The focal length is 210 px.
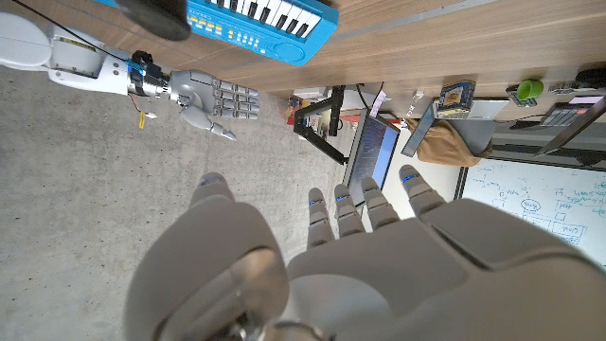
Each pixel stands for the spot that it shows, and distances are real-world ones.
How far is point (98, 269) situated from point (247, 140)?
77.8 centimetres

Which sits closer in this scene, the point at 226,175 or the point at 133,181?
the point at 133,181

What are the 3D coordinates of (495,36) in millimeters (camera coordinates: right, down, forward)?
(331, -230, 363)

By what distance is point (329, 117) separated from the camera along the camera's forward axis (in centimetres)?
125.6

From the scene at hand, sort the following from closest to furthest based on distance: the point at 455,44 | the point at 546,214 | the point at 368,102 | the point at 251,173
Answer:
the point at 455,44 → the point at 368,102 → the point at 251,173 → the point at 546,214

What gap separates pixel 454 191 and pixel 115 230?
2.257 meters

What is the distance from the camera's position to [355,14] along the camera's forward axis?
36.0 cm

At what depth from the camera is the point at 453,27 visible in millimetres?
357

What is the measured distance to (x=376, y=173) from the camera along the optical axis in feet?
3.404

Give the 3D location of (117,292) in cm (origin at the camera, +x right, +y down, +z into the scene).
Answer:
(-73.8, 40.5, 83.2)

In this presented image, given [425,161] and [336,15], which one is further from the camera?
[425,161]

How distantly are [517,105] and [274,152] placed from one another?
3.713 feet

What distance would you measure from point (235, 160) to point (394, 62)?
2.865ft

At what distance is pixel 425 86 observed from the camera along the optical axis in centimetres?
72.8

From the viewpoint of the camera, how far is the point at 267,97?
1216 millimetres

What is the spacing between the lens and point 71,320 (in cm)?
73.8

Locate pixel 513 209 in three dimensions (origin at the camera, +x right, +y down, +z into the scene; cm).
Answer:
(150.3, 18.9, 150.5)

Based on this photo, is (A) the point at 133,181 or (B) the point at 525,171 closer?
(A) the point at 133,181

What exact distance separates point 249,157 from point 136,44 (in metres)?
0.639

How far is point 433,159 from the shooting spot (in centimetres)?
165.9

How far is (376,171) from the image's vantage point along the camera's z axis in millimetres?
1025

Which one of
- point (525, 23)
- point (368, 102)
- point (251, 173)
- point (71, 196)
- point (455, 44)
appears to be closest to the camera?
point (525, 23)

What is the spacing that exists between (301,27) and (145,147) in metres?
0.788
